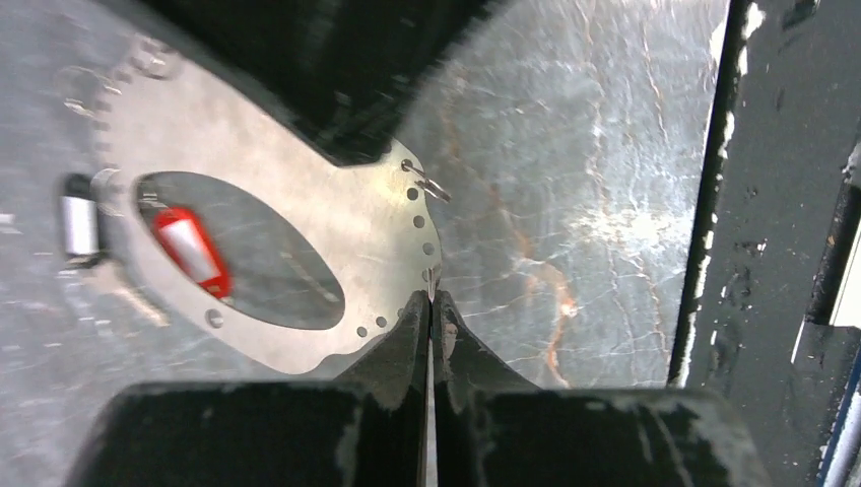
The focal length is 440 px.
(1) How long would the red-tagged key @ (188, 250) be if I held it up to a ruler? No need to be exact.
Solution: Approx. 5 centimeters.
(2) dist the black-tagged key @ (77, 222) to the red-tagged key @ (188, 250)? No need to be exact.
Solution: Approx. 6 centimeters.
